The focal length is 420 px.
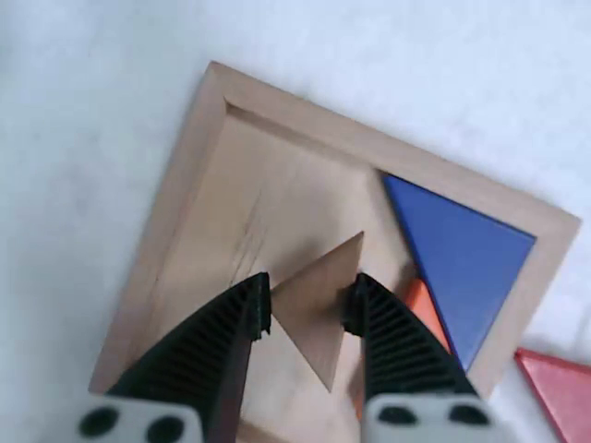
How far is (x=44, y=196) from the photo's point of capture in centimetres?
14.5

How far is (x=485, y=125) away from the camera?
133mm

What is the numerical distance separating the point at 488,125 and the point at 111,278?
0.450 feet

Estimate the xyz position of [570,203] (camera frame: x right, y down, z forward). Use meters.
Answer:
(0.085, -0.006, 0.134)

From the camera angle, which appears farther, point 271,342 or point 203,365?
point 271,342

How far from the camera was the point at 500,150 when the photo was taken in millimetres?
133

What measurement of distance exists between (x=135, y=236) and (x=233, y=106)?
0.186 ft

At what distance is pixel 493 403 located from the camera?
145mm

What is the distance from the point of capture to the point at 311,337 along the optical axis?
119 mm

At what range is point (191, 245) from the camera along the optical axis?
0.467 ft

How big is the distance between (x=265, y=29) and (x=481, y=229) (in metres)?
0.092

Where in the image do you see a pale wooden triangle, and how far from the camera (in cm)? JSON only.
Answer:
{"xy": [323, 346], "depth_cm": 11.8}

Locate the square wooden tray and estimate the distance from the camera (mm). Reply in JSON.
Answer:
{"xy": [174, 197], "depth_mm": 139}

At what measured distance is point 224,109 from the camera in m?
0.131

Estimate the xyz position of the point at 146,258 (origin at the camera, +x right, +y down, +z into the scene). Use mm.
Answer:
(-54, 13, 143)

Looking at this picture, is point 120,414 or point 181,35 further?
point 181,35

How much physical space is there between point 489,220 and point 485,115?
0.033 metres

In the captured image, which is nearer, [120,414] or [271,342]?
[120,414]

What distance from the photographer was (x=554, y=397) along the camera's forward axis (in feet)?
0.441

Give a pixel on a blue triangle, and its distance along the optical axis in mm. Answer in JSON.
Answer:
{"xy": [456, 263], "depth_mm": 129}
